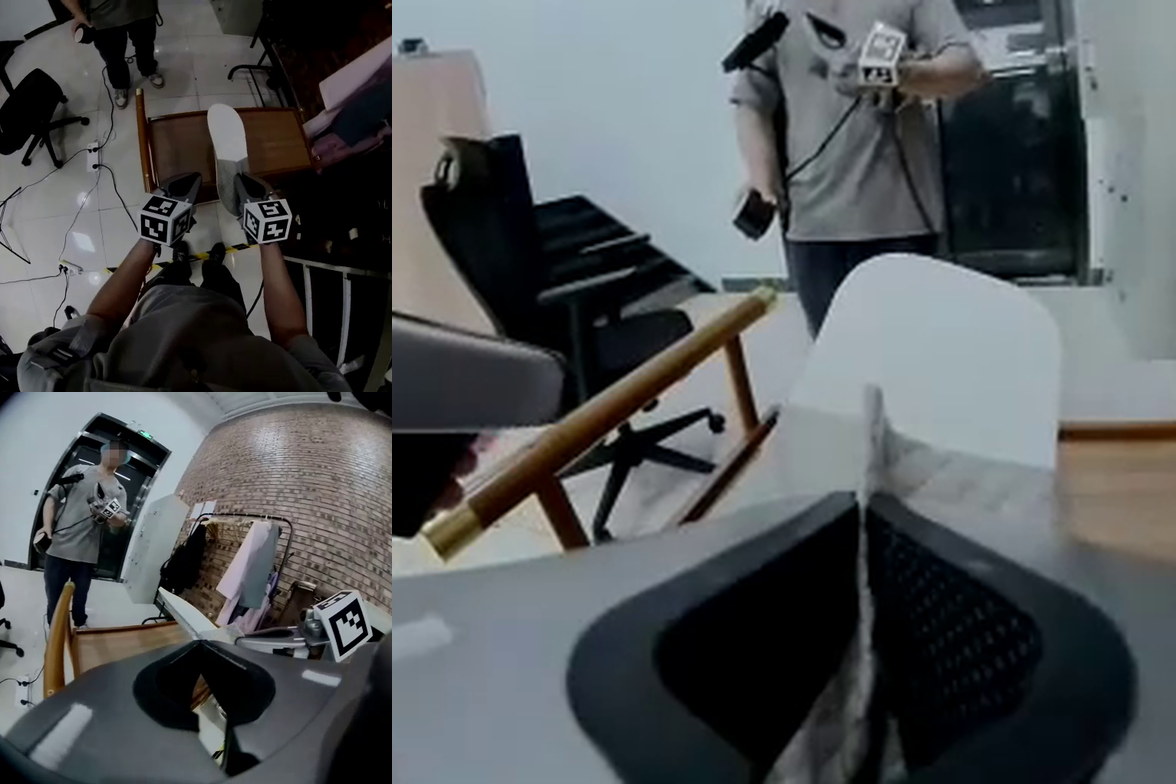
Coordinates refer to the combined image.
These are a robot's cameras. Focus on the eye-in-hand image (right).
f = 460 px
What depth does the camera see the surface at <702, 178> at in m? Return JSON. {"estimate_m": 3.04}
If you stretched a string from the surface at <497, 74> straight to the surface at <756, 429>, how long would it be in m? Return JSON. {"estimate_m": 4.74}
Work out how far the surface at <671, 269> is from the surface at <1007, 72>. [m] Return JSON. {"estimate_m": 2.74}
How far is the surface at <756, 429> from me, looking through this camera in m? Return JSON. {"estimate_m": 0.51}
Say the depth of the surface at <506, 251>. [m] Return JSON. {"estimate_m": 1.26}
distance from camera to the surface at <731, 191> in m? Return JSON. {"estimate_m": 2.99}
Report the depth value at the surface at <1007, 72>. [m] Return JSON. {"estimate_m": 1.95}
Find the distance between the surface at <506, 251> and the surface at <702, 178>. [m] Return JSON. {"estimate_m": 2.09}
